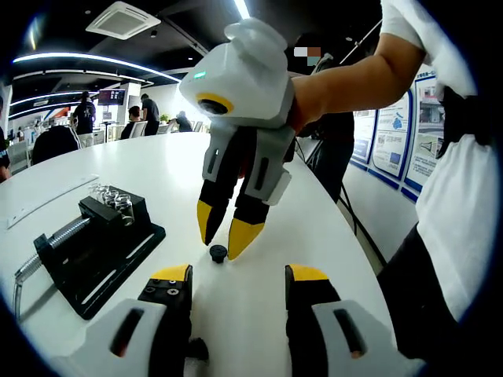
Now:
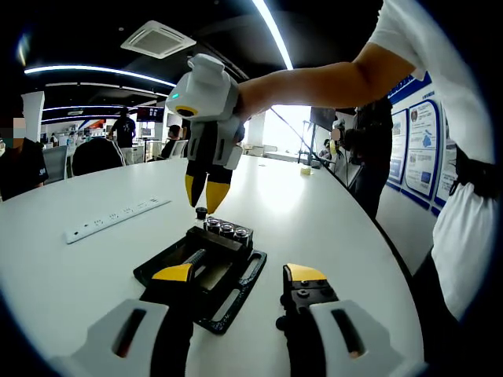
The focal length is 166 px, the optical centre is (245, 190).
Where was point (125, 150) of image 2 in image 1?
[85, 136]
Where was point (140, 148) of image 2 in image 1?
[100, 132]
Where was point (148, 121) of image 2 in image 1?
[108, 104]
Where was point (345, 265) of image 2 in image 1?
[277, 248]
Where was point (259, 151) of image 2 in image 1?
hidden
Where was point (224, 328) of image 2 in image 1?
[91, 313]
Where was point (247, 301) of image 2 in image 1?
[124, 286]
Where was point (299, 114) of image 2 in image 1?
hidden
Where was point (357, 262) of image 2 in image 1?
[298, 244]
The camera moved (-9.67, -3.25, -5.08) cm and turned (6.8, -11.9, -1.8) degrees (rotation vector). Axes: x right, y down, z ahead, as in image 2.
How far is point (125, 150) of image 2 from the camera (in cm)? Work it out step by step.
In image 1: (85, 136)
Lens distortion: too large to triangulate
Depth by eye ≈ 202.6 cm
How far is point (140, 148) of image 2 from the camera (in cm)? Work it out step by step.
In image 1: (100, 132)
Lens distortion: too large to triangulate
Depth by eye ≈ 265.6 cm
